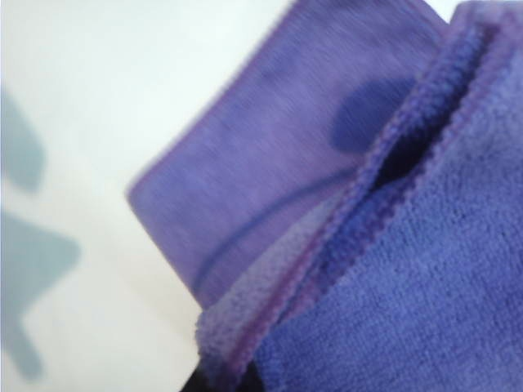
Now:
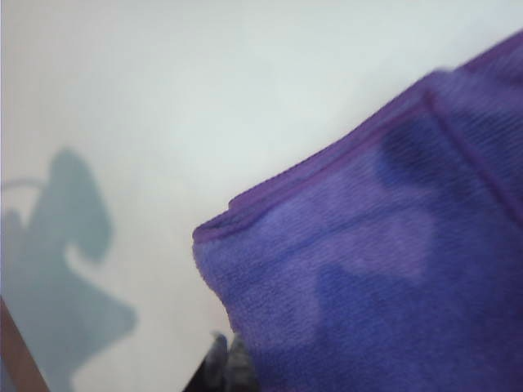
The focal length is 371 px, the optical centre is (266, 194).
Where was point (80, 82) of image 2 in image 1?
out of view
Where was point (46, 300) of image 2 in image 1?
out of view
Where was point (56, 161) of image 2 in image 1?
out of view
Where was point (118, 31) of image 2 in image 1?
out of view
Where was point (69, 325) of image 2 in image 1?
out of view
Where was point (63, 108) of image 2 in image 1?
out of view
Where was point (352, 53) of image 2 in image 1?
out of view
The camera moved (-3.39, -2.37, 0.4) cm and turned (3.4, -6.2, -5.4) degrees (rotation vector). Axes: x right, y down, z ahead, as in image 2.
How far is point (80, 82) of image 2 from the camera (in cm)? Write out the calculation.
Match in image 1: out of view, so can't triangulate
Depth by eye ≈ 26.2 cm
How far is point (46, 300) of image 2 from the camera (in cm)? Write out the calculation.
Match in image 1: out of view, so can't triangulate
Depth by eye ≈ 26.4 cm
